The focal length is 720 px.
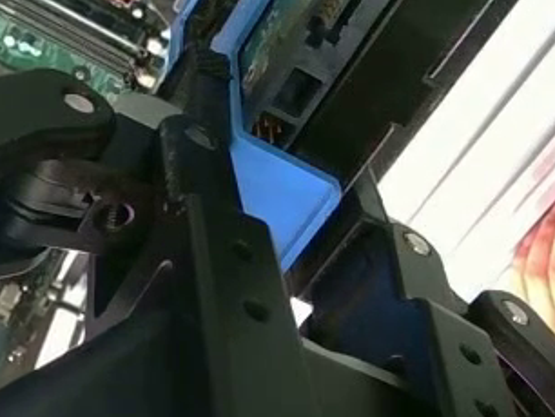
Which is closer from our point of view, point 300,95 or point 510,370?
point 510,370

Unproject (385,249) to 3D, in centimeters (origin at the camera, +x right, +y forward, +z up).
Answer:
(1.8, 12.4, -0.7)

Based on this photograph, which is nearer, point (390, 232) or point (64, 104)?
point (64, 104)

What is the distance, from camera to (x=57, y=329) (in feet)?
1.645

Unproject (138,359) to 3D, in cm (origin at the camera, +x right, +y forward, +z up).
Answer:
(-1.5, 7.6, -1.6)

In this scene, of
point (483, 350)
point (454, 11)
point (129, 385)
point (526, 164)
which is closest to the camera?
point (129, 385)

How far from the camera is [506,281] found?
20.72 inches

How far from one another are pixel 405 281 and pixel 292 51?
0.047 metres

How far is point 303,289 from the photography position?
5.43 inches

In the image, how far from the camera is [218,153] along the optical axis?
114mm

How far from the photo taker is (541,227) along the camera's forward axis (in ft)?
1.627

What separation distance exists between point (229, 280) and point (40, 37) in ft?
1.191

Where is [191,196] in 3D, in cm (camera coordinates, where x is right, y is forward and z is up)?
(-1.1, 9.4, 0.2)

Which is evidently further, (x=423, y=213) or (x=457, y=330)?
(x=423, y=213)

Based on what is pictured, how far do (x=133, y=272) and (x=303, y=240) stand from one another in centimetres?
3.7

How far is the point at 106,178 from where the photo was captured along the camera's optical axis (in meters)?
0.109

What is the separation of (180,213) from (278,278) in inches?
0.63

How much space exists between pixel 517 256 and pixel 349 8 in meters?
0.420

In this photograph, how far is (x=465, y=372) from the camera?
0.299 feet

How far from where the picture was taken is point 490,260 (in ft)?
1.702

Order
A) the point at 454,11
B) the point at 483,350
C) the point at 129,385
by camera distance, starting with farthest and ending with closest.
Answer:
the point at 454,11 > the point at 483,350 > the point at 129,385

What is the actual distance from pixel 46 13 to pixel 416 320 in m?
0.351

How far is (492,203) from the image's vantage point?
0.496m
